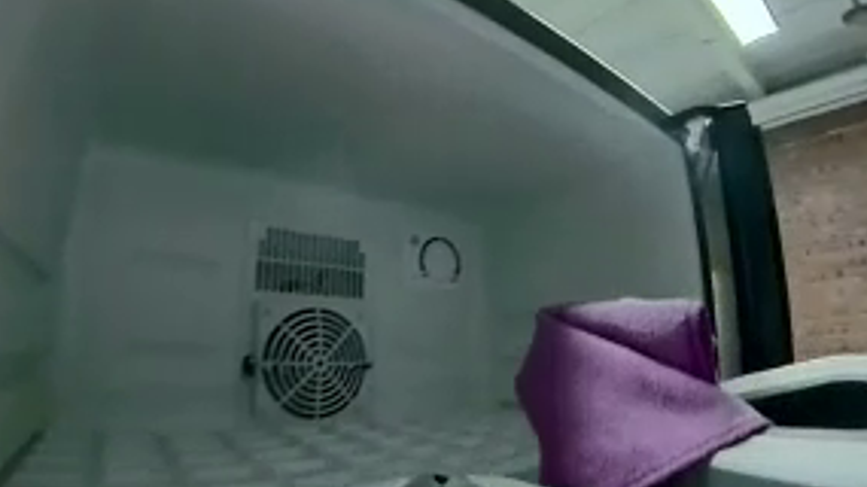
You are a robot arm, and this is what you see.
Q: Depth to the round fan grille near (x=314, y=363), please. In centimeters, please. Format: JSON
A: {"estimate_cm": 32.2}
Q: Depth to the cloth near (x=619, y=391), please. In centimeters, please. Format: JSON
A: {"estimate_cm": 14.5}
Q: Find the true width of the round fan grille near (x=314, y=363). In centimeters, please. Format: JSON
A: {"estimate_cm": 7.9}
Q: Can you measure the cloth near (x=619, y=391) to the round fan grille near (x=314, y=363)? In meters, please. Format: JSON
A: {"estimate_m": 0.235}
